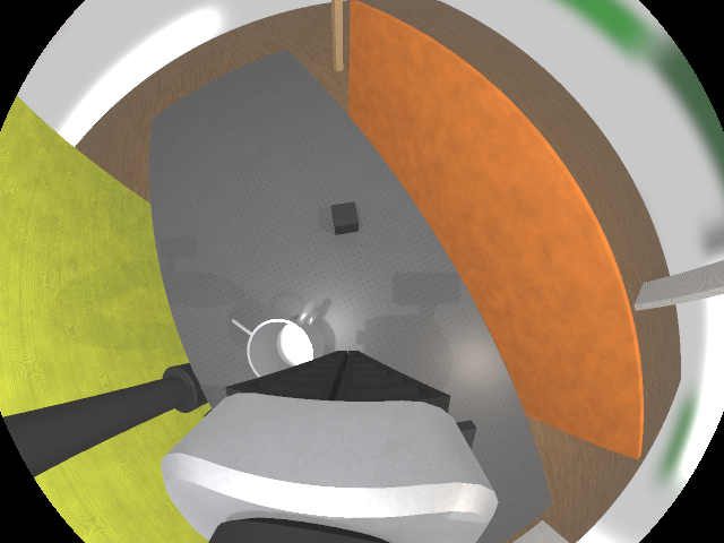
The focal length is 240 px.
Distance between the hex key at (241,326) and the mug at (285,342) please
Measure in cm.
7.9 centimetres.
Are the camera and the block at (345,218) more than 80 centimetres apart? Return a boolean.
False
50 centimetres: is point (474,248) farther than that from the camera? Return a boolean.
True
